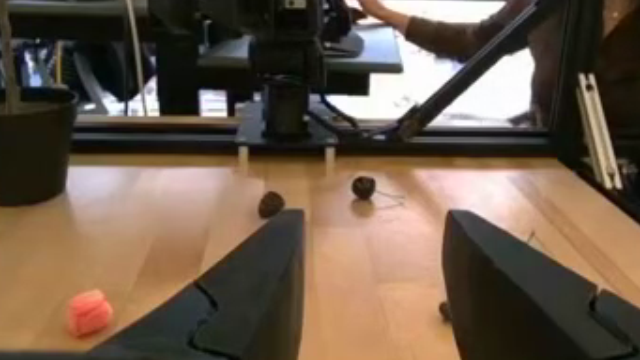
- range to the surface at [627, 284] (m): 0.49
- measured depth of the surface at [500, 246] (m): 0.09
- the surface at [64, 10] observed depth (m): 1.02
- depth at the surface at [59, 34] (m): 1.04
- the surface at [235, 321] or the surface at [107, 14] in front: surface at [235, 321]
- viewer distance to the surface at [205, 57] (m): 1.03
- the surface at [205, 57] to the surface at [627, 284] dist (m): 0.75
